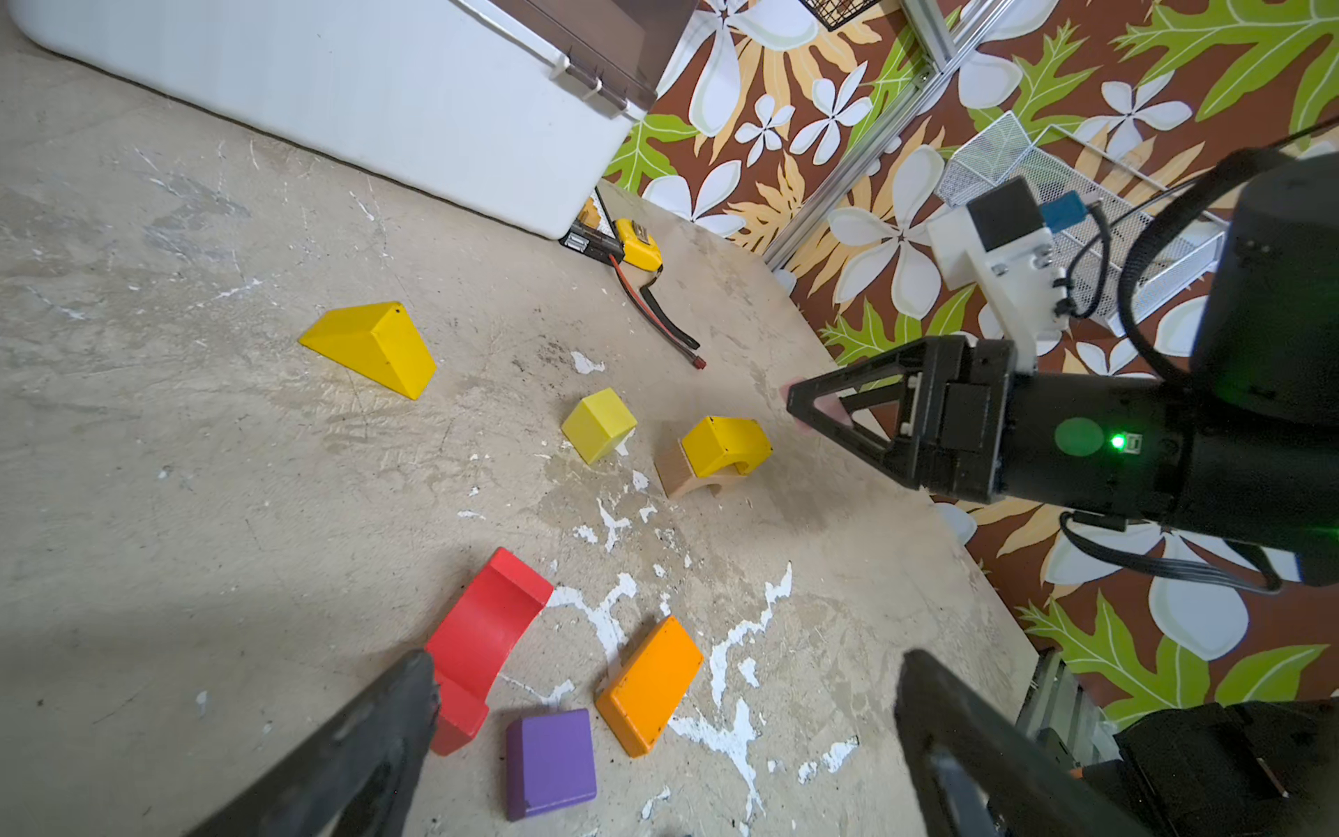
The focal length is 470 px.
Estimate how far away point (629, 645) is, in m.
0.246
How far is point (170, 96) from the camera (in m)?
0.266
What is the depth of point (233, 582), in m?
0.164
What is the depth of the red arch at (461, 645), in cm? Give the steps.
Physical size ≈ 3.0 cm
Opposite edges: (435, 632), (502, 667)
Size in pixels = √((502 - 435)² + (667 - 632)²) = 76 px
Distance = focal length × physical size / size in pixels = 470 × 3.0 / 76 = 18.6 cm
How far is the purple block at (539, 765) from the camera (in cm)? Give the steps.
Physical size ≈ 3.4 cm
Opposite edges: (505, 769), (594, 760)
Size in pixels = √((594 - 505)² + (769 - 760)²) = 89 px
Distance = focal length × physical size / size in pixels = 470 × 3.4 / 89 = 18.0 cm
